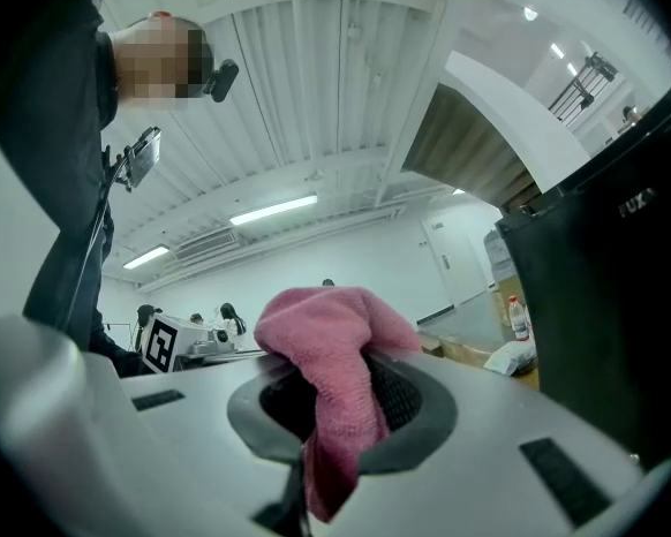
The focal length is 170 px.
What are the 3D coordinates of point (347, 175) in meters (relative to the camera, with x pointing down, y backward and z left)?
(-1.384, -2.390, -0.173)

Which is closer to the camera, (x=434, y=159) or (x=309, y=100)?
(x=309, y=100)

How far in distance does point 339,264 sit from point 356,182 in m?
1.50

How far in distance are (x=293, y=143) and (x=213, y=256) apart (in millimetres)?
2458

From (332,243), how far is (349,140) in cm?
190.6

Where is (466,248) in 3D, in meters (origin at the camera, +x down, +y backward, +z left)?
(-0.432, -3.388, -2.993)

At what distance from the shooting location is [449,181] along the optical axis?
7.296ft

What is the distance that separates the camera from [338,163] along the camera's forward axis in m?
1.94

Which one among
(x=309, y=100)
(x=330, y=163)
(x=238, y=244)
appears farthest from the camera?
(x=238, y=244)

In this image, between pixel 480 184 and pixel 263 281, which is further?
pixel 263 281

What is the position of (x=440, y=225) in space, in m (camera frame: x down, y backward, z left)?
(-0.967, -3.505, -2.398)

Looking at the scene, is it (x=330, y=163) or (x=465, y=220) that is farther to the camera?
(x=465, y=220)

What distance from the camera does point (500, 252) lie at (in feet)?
5.66

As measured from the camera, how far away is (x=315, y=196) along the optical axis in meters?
2.14

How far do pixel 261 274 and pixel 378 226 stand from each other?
251.6 centimetres

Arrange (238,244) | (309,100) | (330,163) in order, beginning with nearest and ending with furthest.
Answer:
(309,100) → (330,163) → (238,244)

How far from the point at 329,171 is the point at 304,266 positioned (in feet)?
5.85

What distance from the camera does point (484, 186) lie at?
6.516ft

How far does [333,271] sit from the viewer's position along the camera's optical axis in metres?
3.25

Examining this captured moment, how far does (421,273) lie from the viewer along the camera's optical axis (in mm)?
3331

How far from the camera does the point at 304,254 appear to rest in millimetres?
3283

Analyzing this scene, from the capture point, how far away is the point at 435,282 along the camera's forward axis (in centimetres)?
330.5

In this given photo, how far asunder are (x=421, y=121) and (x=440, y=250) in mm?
2725
